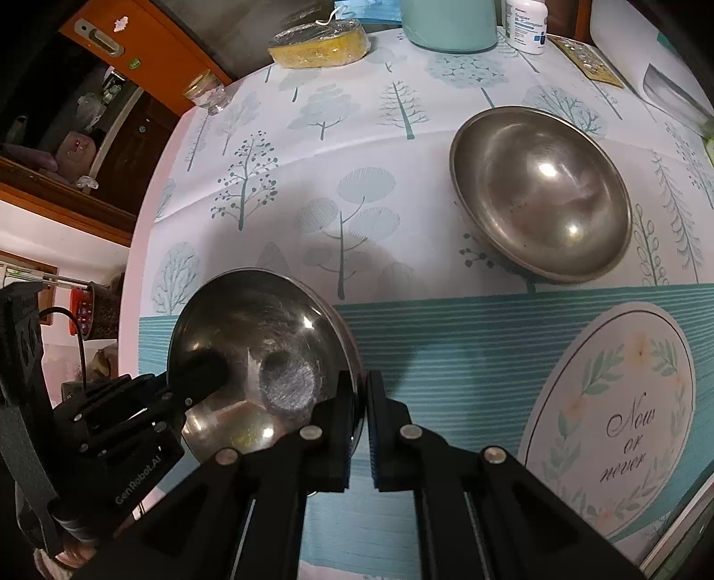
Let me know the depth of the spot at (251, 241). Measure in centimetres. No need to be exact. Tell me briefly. About 22 cm.
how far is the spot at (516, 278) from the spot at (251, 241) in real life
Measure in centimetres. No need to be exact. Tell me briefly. Somewhere around 21 cm.
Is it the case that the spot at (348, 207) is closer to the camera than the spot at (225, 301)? No.
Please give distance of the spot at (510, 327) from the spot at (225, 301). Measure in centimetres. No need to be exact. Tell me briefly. Somewhere around 17 cm.
